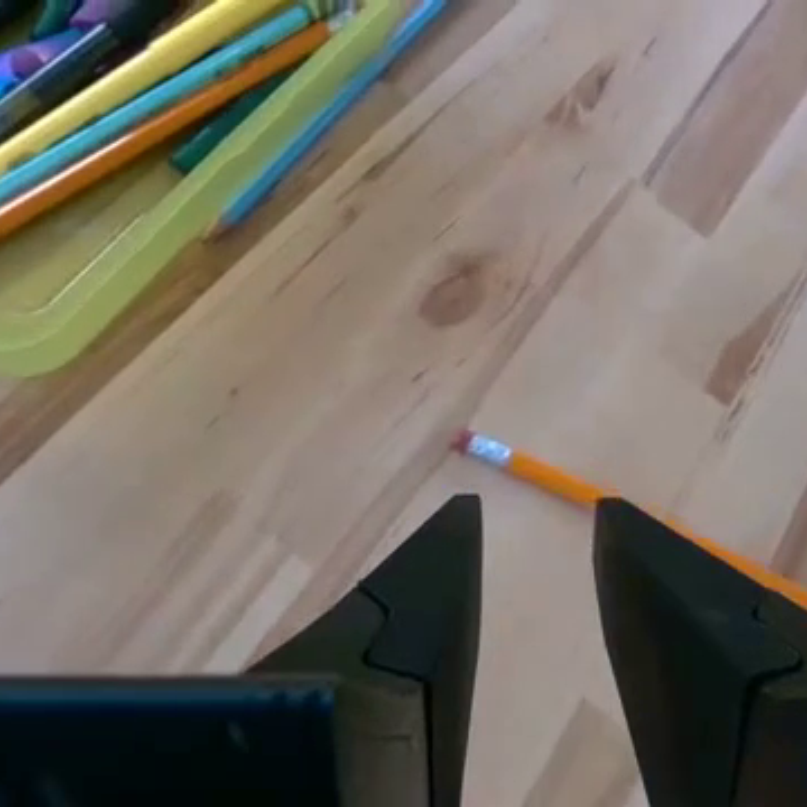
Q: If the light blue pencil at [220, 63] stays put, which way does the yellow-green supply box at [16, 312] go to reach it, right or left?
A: right
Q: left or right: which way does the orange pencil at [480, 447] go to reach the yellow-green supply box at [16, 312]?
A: left
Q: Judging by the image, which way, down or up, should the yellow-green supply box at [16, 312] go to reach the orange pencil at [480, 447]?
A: down
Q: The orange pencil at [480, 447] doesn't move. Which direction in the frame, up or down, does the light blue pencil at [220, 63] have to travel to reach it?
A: down
